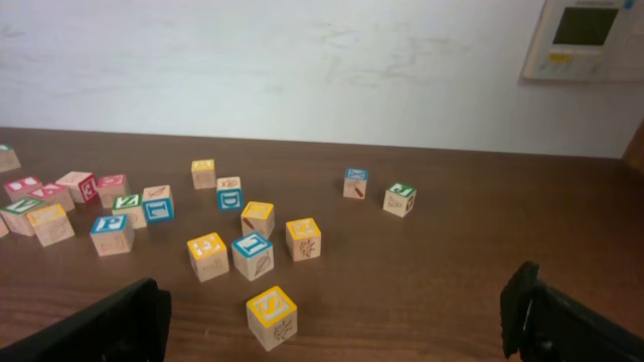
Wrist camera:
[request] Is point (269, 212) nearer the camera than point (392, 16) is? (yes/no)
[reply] Yes.
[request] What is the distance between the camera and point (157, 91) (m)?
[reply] 0.599 m.
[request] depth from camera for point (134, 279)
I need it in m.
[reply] 0.321 m.
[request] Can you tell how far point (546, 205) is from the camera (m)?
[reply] 0.470 m.
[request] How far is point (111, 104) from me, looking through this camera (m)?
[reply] 0.615 m.
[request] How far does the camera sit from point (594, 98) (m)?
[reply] 0.576 m.
